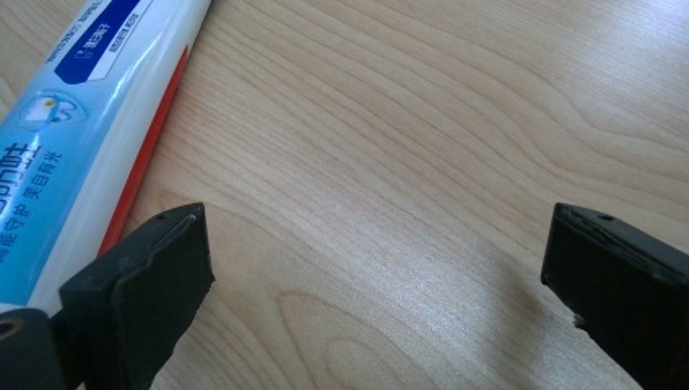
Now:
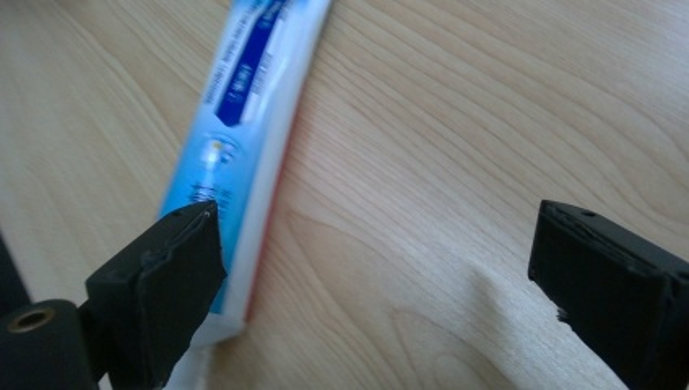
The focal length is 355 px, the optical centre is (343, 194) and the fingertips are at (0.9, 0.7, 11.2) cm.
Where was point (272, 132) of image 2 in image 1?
[134, 96]
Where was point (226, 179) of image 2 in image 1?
[55, 140]
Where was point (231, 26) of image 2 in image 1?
out of view
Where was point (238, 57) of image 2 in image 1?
[95, 16]
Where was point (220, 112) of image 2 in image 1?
[62, 70]
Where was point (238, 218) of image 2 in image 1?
[69, 187]
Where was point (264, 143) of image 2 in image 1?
[119, 105]
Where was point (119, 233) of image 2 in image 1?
out of view
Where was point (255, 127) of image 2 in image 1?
[106, 85]
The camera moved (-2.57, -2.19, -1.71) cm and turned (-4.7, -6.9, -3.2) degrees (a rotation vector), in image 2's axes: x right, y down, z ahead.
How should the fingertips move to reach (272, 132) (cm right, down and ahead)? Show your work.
Same point in image 1: (134, 96)
Lens distortion: small
Corrected for the turn = (134, 96) rotated by (4.7, 6.9, 3.2) degrees = (190, 61)
Shift in x = 190 − 272 = -82 px
Pixels from centre = 190 − 343 = -153 px
Depth = (focal length × move right − pixels from centre × move ahead) ÷ shift = (355 × (-2.57) − (-153) × (-1.71)) ÷ (-82) = (-912.35 − 261.63) ÷ (-82) = -1173.98 ÷ (-82) = 14.3 cm
Right of the camera = (x − centre x) × depth ÷ focal length = (272 − 343) × 14.3 ÷ 355 = -2.9 cm
Down from the camera = (y − centre y) × depth ÷ focal length = (132 − 194) × 14.3 ÷ 355 = -2.5 cm
From the fingertips = (right, down, depth) − fingertips = (-2.9, -2.5, 14.3) − (0.9, 0.7, 11.2) = (-3.8, -3.2, 3.1) cm
Between the fingers? no
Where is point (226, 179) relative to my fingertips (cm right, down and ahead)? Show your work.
Same point in image 1: (55, 140)
Lens distortion: small
Corrected for the turn = (55, 140) rotated by (4.7, 6.9, 3.2) degrees = (120, 102)
Shift in x = 120 − 226 = -106 px
Pixels from centre = 120 − 343 = -223 px
Depth = (focal length × move right − pixels from centre × move ahead) ÷ shift = (355 × (-2.57) − (-223) × (-1.71)) ÷ (-106) = (-912.35 − 381.33) ÷ (-106) = -1293.68 ÷ (-106) = 12.2 cm
Right of the camera = (x − centre x) × depth ÷ focal length = (226 − 343) × 12.2 ÷ 355 = -4.0 cm
Down from the camera = (y − centre y) × depth ÷ focal length = (179 − 194) × 12.2 ÷ 355 = -0.5 cm
From the fingertips = (right, down, depth) − fingertips = (-4.0, -0.5, 12.2) − (0.9, 0.7, 11.2) = (-4.9, -1.2, 1.0) cm
Between the fingers? maybe
